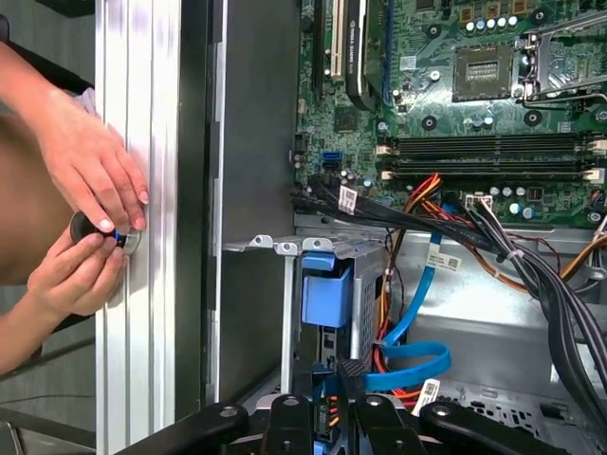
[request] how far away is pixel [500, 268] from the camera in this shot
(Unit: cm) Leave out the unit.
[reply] 30.6
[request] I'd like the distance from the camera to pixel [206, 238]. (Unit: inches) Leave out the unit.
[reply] 8.5
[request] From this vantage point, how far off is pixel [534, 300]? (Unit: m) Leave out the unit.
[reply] 0.299
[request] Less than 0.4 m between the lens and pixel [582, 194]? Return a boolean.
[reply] true
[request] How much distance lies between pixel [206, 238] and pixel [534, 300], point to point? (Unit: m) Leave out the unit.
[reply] 0.261
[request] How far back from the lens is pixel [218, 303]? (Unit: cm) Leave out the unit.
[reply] 21.8
